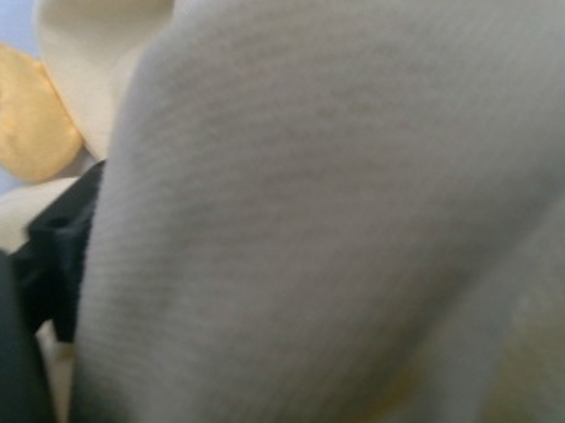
Using depth, how far is the spot at pixel [64, 46] from the spot at pixel [18, 182], in mm? 44
Using depth, how far is the spot at pixel [94, 124] from the spot at pixel [0, 18], in mm? 66
Using depth, how far is the spot at pixel [4, 104] from the spot at pixel [57, 66], in mm? 21
distance camera the spot at pixel [64, 46]
[mm] 112
distance from camera to the spot at pixel [94, 124], in mm? 114
